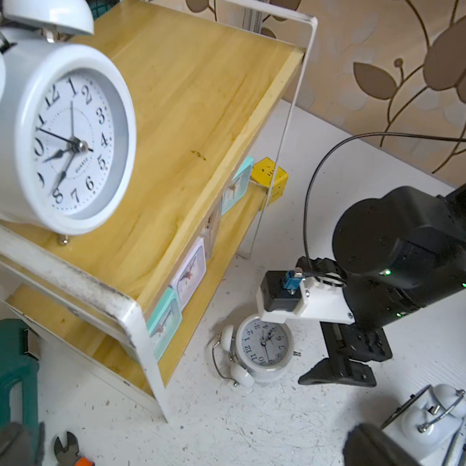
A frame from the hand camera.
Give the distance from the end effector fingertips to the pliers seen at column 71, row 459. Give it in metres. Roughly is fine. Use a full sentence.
The pliers seen at column 71, row 459 lies roughly 0.39 metres from the fingertips.
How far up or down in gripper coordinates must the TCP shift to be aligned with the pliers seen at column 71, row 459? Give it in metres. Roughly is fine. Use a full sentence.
For the arm to point straight at the pliers seen at column 71, row 459, its up/down shift in gripper coordinates is 0.31 metres down.
